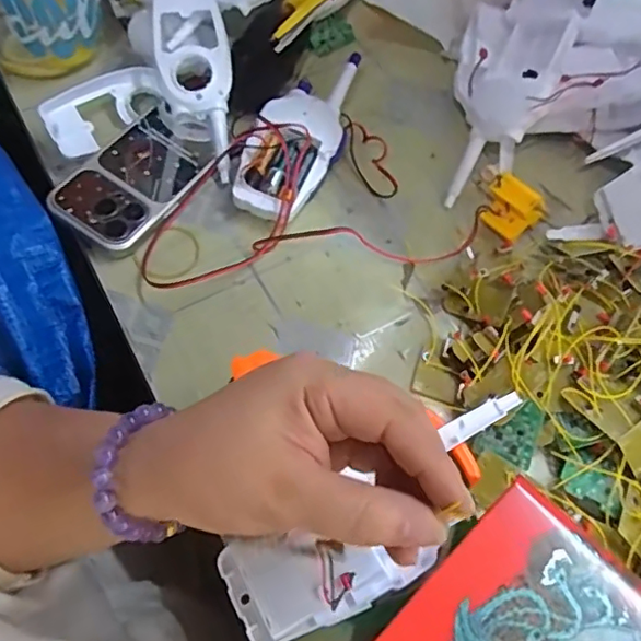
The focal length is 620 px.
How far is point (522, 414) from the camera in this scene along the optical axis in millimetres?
373

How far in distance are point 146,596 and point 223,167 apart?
31.2 cm

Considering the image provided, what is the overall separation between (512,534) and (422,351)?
0.158 meters

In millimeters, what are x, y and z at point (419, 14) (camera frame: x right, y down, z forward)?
(94, -290, 589)

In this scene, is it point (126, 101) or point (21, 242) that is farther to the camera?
point (126, 101)

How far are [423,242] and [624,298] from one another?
143 millimetres

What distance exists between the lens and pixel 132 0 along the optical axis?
54.1 centimetres

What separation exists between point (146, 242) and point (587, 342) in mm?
313

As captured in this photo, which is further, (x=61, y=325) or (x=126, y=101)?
(x=126, y=101)

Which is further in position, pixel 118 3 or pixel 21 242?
pixel 118 3

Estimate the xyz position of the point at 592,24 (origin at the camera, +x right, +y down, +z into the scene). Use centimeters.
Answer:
(20.4, -22.2, 46.6)

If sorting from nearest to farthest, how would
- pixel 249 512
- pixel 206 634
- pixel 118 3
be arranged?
pixel 249 512, pixel 206 634, pixel 118 3

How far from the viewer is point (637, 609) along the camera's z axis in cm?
25.8

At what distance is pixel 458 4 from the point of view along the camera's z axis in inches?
21.16

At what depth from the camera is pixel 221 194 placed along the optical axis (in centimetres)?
48.8

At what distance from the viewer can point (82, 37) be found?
0.536 meters

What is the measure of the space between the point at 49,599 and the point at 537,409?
29.5 cm

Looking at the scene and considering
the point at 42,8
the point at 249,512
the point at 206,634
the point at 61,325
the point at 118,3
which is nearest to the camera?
the point at 249,512

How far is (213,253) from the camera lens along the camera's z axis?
458 millimetres

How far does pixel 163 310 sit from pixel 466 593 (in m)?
0.274

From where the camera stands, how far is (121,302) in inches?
17.23

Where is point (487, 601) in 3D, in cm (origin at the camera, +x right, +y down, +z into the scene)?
(7.0, 11.7, 26.0)

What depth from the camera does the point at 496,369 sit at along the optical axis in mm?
383
